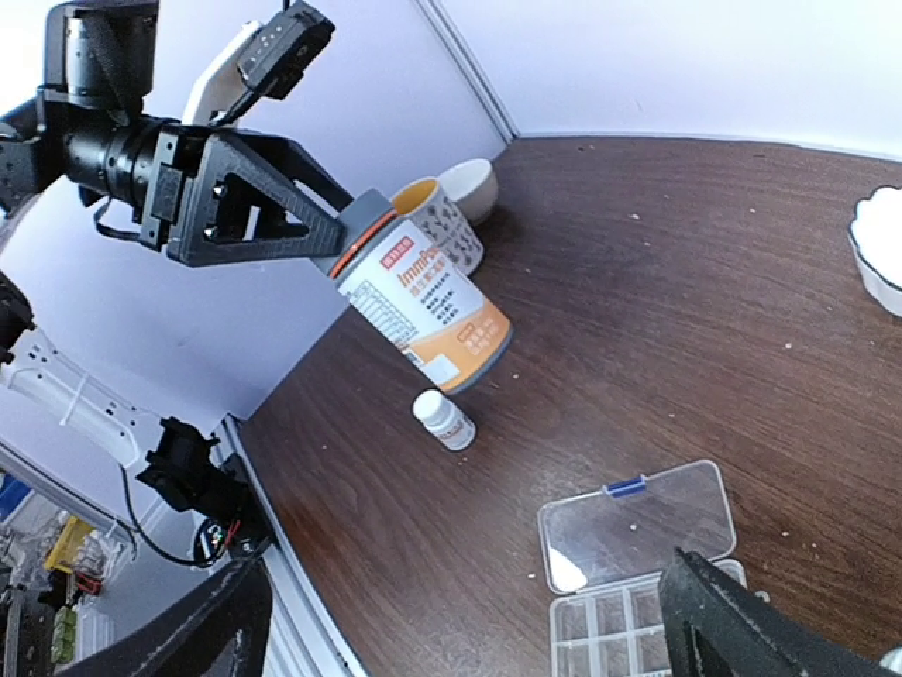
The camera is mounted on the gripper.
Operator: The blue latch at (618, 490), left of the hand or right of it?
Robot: Right, that's it.
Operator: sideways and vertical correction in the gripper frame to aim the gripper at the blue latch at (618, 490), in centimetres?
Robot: It's 10.7 centimetres to the right and 13.1 centimetres down in the gripper's frame.
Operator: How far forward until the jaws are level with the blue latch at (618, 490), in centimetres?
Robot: About 17.3 centimetres along the axis.
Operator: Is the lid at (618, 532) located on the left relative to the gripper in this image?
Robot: No.
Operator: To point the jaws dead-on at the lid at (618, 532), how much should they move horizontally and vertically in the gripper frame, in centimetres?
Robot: The alignment correction needed for the lid at (618, 532) in gripper coordinates is 10.9 centimetres to the right and 15.9 centimetres down.
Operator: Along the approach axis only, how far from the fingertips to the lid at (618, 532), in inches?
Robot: Estimated 6.3 inches.
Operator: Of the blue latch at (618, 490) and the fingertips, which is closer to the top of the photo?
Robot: The blue latch at (618, 490) is closer to the top edge than the fingertips.
